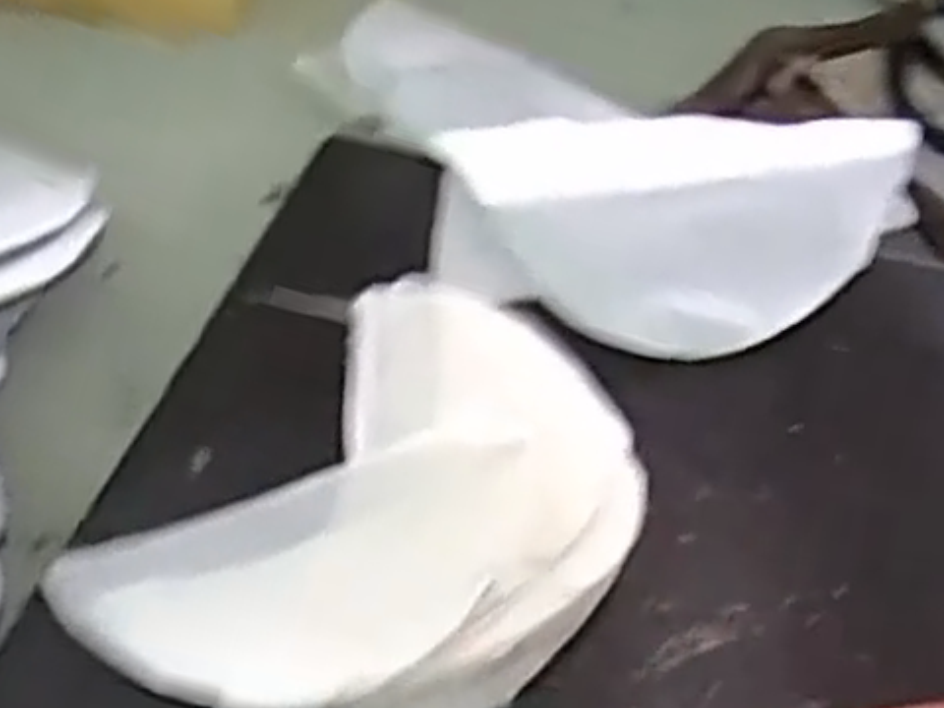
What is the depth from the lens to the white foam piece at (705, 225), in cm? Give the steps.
Edges: (434, 144), (920, 144)
True span across the line of sight ≈ 18.4 cm
Span in the image = 920 − 434 = 486 px
Focal length ≈ 1440 px
Distance from the camera = focal length × true span ÷ span in the image = 1440 × 18.4 ÷ 486 = 54.5 cm
